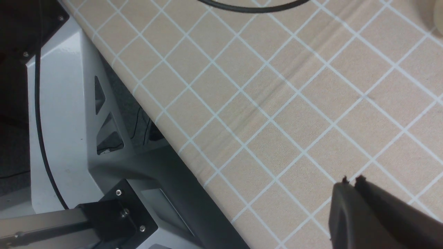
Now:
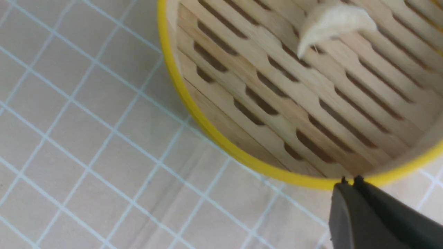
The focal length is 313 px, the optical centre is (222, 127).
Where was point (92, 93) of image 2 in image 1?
out of view
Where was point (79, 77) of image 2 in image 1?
out of view
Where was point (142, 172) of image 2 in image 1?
out of view
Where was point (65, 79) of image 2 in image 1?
out of view
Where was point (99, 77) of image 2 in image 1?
out of view
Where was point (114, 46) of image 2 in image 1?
out of view
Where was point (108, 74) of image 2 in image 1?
out of view
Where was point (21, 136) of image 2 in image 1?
out of view
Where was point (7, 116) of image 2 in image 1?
out of view
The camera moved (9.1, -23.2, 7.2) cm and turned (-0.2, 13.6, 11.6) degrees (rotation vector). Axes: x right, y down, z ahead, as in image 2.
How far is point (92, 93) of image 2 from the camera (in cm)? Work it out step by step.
In image 1: out of view, so can't triangulate
Depth by eye ~ 27.5 cm
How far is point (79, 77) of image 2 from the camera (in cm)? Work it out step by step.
In image 1: out of view, so can't triangulate
Depth by eye ~ 27.7 cm
